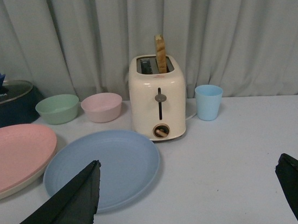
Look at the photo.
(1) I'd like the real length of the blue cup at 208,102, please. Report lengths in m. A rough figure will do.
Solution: 0.11
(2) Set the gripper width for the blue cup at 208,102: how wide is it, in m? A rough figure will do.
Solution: 0.07
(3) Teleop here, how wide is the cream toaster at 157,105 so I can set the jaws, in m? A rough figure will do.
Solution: 0.13
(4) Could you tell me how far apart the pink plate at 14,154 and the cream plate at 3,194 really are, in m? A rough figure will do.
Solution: 0.14
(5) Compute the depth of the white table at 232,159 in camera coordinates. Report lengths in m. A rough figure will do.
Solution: 0.48
